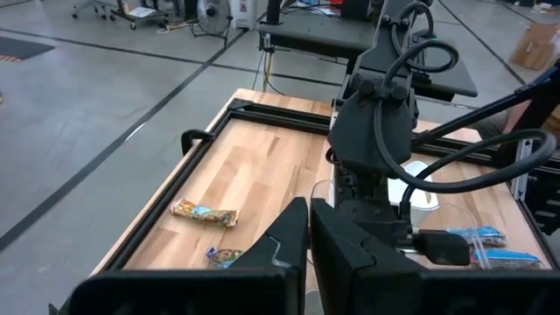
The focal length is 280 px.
Say the depth of point <119, 57>. (Unit: m) No need to be exact. -> Roughly 3.1 metres
From the camera's point of view, which is nearer: point <188, 128> or point <439, 107>? -> Point <188, 128>
Taking point <213, 177> as the reference, how far behind it is point <472, 28> in depth, in m? No need to be exact. -> Roughly 4.0 metres
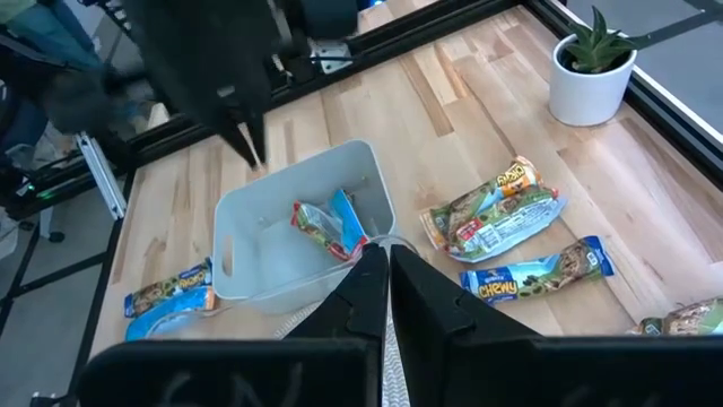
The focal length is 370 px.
Say the depth of point <611, 117>. (Unit: m) No need to be exact. -> Roughly 0.4 metres
From the camera's point of view, which is nearer: point <447, 370> or point <236, 240>? -> Point <447, 370>
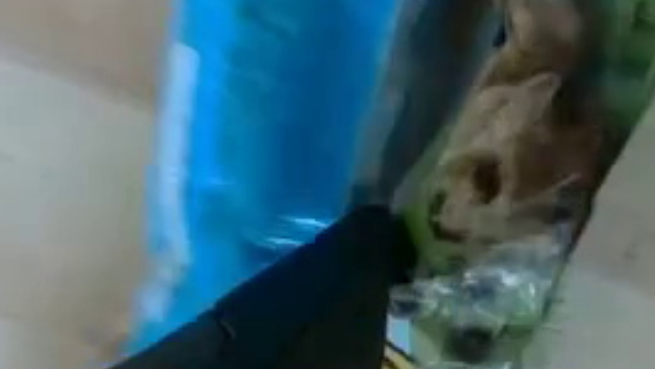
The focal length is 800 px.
Say the depth of point <306, 141>. (Unit: m) No need to be exact. -> Roughly 0.1 metres
From the camera's point of view, which is nearer: point <368, 318> or point <87, 43>? -> Point <368, 318>
